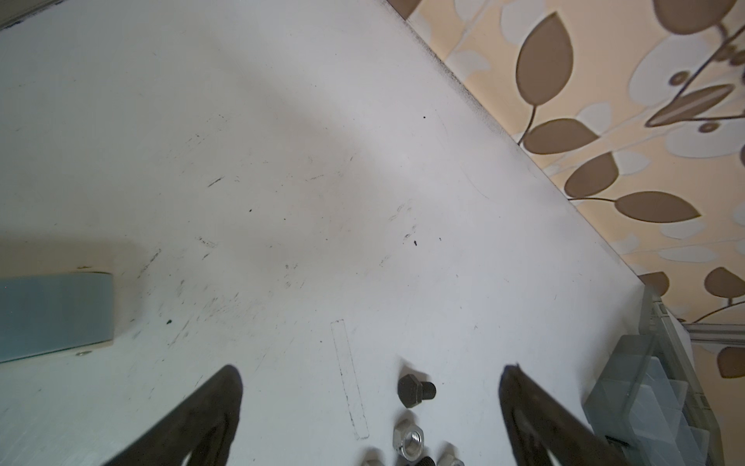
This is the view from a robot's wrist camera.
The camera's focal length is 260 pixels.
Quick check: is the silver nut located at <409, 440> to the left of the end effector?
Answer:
no
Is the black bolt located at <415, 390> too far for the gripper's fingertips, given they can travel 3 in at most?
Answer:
yes
